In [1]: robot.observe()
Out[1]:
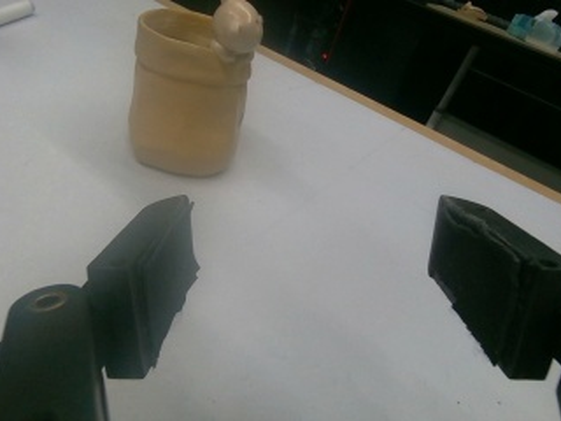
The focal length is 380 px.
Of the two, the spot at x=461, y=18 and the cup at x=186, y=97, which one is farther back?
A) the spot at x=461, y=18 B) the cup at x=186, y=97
A

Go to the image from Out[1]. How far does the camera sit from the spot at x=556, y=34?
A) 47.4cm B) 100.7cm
B

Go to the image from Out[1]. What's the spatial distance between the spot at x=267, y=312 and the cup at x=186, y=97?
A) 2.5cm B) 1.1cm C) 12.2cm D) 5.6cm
C

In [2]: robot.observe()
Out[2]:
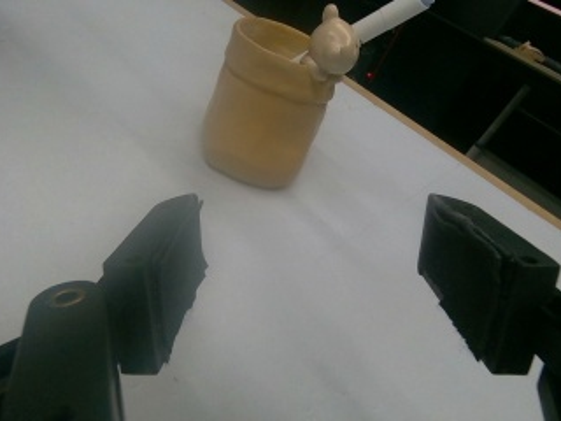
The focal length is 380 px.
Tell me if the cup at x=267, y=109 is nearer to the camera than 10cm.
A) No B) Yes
A

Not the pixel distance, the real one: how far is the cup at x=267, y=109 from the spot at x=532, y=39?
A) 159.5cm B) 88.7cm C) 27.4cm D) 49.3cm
A

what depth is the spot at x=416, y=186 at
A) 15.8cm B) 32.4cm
B

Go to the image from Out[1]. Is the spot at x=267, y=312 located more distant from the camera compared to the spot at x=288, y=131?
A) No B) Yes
A

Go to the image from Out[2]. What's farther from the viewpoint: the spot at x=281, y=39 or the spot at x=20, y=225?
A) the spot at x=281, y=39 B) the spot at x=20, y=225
A

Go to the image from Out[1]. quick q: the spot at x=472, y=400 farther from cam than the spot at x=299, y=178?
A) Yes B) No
B

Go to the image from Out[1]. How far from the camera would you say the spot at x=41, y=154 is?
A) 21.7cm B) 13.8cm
A

